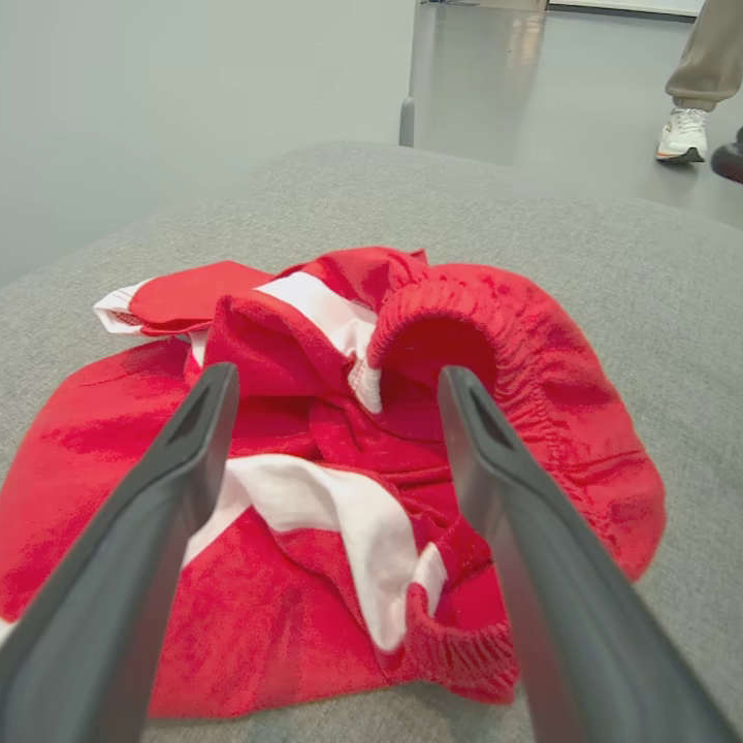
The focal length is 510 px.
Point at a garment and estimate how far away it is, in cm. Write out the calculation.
Position in the image: (340, 600)
Endpoints: (293, 268), (315, 699)
Apparent size = √((315 − 293)² + (699 − 268)²) = 432 px
Real size ≈ 14.1 cm
Depth = focal length × real size / apparent size = 510 × 14.1 / 432 = 16.6 cm
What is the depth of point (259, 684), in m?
0.15
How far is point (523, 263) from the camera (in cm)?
33.6
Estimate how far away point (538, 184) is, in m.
0.45
